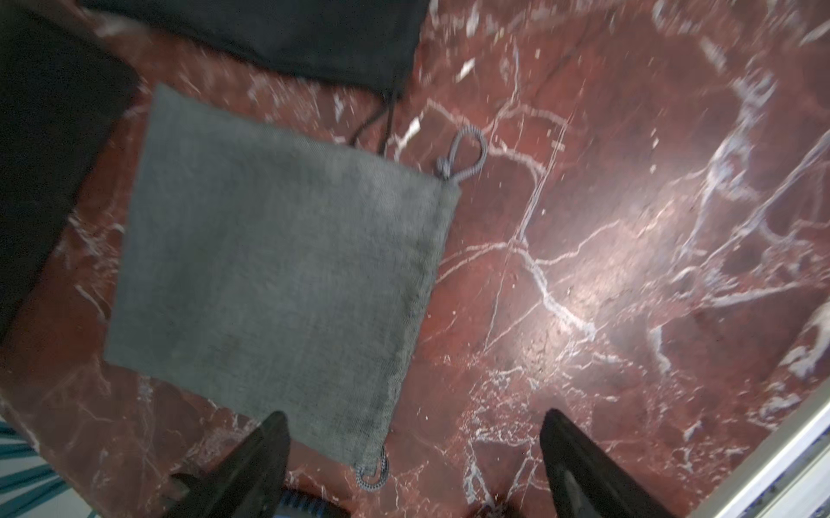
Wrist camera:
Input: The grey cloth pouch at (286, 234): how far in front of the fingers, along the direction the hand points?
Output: 144 millimeters.
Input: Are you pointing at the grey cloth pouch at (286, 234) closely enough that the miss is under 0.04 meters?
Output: No.
